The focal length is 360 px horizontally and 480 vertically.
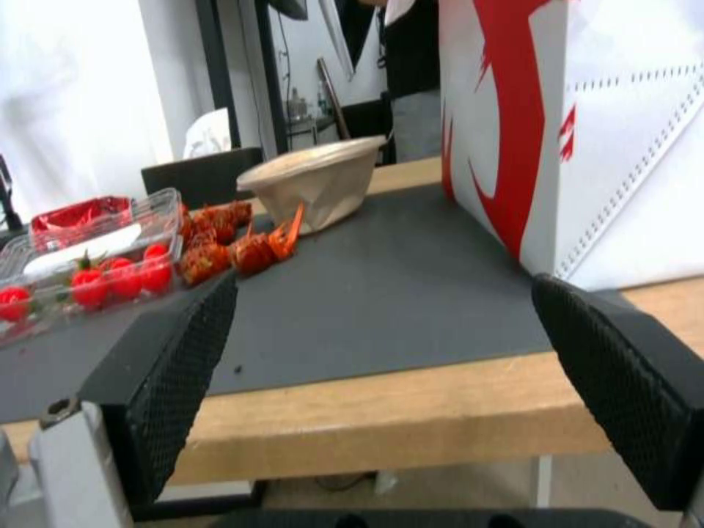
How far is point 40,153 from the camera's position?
2.714 ft

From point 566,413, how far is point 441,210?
0.294m

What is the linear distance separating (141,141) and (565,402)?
2.810ft

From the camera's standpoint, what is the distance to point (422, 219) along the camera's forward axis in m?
0.417

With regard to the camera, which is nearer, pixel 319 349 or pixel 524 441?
pixel 524 441

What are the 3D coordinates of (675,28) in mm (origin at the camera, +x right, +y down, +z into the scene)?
(176, -97, 193)

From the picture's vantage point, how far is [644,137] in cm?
20.4

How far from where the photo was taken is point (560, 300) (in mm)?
106

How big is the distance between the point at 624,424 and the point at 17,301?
459 millimetres

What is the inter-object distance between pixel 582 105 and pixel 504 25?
0.073 m

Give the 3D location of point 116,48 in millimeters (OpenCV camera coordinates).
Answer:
(-506, -350, 754)

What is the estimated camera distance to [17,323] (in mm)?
312

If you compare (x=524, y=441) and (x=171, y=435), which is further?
(x=524, y=441)

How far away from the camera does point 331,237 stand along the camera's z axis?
16.39 inches

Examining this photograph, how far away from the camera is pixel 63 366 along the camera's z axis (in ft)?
0.882

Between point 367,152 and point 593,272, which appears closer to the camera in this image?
point 593,272

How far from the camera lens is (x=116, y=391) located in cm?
6.9

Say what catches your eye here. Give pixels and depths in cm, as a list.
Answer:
- red-and-white takeout bag (587,132): 20.0 cm
- beige round bowl (319,182): 40.4 cm
